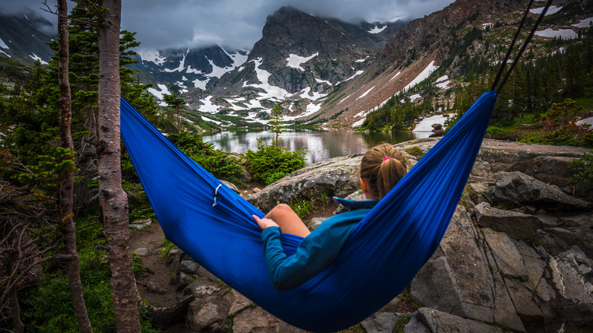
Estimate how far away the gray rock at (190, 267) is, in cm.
407.0
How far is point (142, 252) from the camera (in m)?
5.062
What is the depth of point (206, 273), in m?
3.910
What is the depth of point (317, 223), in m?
4.098
